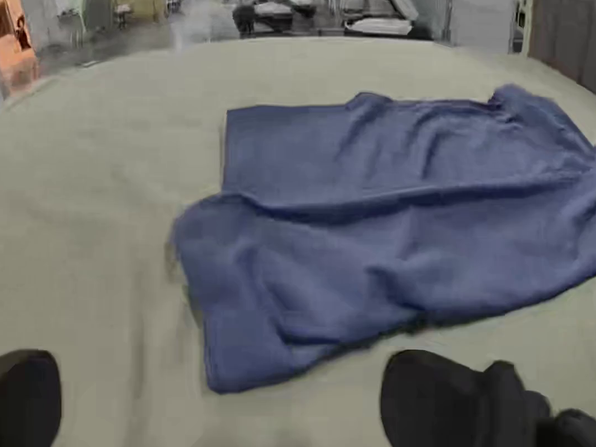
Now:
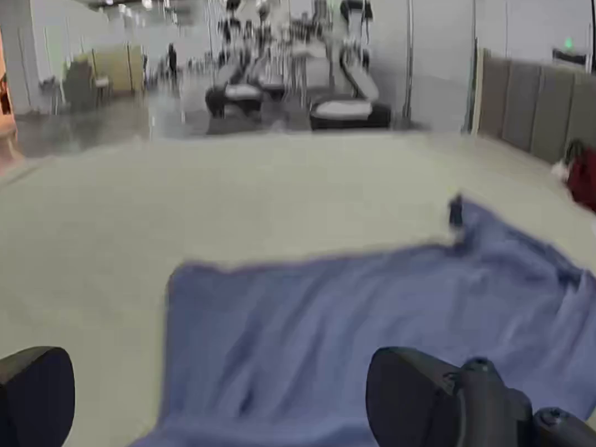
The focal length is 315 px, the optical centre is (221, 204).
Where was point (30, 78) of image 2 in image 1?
[47, 11]
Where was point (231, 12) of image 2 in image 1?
out of view
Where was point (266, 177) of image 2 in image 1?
[315, 69]
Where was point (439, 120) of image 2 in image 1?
[479, 49]
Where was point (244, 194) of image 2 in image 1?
[293, 81]
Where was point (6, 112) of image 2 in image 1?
[25, 48]
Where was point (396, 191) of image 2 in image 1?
[459, 90]
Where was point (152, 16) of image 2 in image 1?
out of view
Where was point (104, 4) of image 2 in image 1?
out of view
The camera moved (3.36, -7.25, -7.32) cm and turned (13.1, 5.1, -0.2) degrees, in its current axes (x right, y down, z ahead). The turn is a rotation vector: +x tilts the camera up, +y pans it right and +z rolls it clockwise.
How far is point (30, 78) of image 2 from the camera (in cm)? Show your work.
In image 1: (47, 11)
Lens distortion: too large to triangulate
Depth ≈ 562.0 cm
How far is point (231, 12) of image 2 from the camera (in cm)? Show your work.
In image 1: out of view, so can't triangulate
Depth ≈ 337.7 cm
